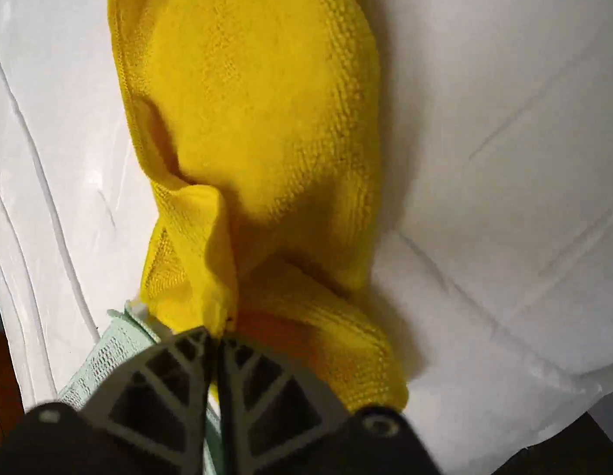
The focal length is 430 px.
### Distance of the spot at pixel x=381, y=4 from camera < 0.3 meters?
yep

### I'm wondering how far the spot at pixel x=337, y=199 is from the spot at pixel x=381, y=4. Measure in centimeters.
approximately 5.8 centimeters

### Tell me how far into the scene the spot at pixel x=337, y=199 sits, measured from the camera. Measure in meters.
approximately 0.129 meters

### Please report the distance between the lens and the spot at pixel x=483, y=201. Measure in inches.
approximately 4.7 inches

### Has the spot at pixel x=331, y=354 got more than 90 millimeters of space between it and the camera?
yep

